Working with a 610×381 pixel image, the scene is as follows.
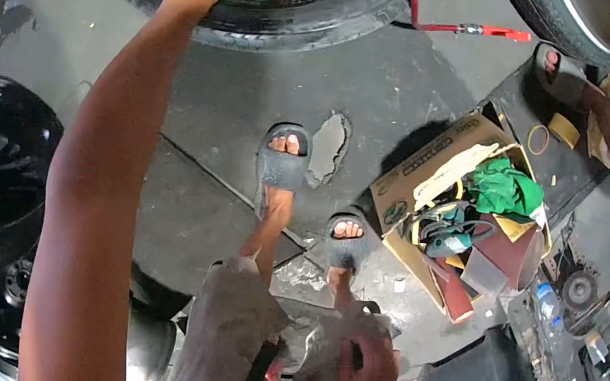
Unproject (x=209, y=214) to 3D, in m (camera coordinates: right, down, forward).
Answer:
(-0.267, 0.066, 0.830)

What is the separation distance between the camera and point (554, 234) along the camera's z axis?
2.800ft

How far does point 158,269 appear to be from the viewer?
953 mm

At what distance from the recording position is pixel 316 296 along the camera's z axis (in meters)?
1.001

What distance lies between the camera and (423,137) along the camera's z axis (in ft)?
2.319

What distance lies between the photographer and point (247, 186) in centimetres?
75.6

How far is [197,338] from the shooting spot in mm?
341

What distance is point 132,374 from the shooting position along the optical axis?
0.736 m

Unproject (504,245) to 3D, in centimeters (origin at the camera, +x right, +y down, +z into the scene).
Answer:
(43.8, 10.5, 55.6)

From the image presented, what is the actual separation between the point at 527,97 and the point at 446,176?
380 mm

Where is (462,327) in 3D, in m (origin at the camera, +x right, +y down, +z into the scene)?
(0.705, 0.559, 1.109)

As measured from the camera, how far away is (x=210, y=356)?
0.329m

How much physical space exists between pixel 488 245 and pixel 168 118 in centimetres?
79.7

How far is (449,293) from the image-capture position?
0.682 meters

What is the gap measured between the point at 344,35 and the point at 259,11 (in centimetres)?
13.2

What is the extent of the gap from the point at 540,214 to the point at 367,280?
584mm
